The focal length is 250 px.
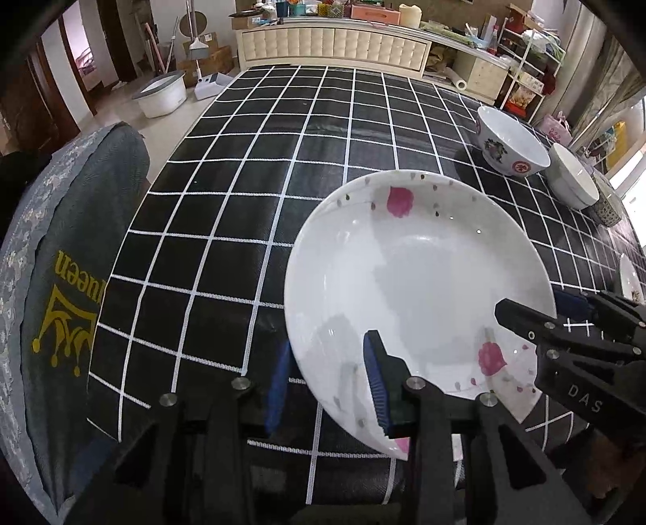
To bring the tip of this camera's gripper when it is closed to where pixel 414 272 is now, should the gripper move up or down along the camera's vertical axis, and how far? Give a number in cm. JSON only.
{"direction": "up", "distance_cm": 3.4}

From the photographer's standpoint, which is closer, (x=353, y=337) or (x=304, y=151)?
(x=353, y=337)

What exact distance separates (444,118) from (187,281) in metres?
0.380

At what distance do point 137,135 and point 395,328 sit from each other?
61.3 cm

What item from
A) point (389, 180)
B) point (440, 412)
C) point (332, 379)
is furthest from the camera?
point (389, 180)

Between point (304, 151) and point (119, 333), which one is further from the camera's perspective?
point (304, 151)

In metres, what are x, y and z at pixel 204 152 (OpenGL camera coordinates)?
(-0.134, 0.130, -0.224)

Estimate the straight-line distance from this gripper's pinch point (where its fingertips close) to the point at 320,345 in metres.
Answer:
0.014

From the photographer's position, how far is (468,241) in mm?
166

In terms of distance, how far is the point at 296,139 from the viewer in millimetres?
233

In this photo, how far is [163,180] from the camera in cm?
20.6

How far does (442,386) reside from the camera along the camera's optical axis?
129 millimetres

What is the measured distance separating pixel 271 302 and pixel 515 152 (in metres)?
0.278

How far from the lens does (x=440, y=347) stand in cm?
14.3

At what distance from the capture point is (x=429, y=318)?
150 millimetres

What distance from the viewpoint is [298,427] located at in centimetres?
12.8

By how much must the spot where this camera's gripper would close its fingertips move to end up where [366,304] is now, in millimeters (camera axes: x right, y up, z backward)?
(24, 15, -14)

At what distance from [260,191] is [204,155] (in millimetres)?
95

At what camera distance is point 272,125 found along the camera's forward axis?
245 millimetres

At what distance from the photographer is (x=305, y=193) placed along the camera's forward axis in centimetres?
20.1

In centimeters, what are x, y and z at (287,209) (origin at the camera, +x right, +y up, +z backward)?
(-3.2, 5.0, -19.4)

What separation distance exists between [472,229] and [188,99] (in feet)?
5.564

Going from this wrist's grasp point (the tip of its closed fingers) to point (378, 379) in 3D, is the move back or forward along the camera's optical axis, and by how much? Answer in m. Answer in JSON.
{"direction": "back", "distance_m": 0.047}

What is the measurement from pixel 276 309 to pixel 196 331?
5.9cm

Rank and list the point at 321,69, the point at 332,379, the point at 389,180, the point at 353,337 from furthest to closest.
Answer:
the point at 321,69, the point at 389,180, the point at 353,337, the point at 332,379

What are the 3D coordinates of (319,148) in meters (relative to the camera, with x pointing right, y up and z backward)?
(-0.007, 0.124, -0.228)

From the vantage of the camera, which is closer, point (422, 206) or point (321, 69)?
point (422, 206)
